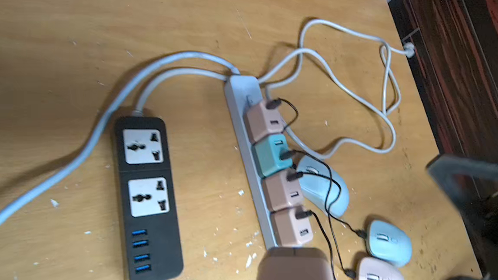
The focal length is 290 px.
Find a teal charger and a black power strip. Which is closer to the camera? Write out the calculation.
Teal charger: pixel (273, 146), depth ≈ 34.7 cm
Black power strip: pixel (143, 157), depth ≈ 29.9 cm
Comparison: 29.9 < 34.7
Answer: black power strip
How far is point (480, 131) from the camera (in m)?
0.688
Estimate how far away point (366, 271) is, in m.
0.450
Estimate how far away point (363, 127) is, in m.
0.579
